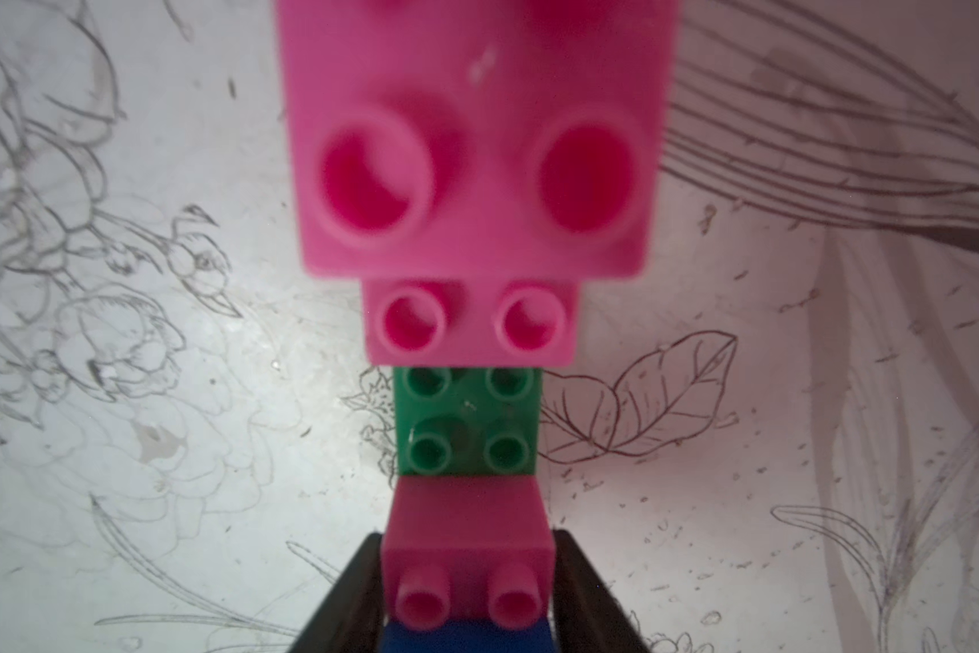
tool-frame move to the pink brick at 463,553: left: 1 mm, up: 25 mm, back: 17 mm
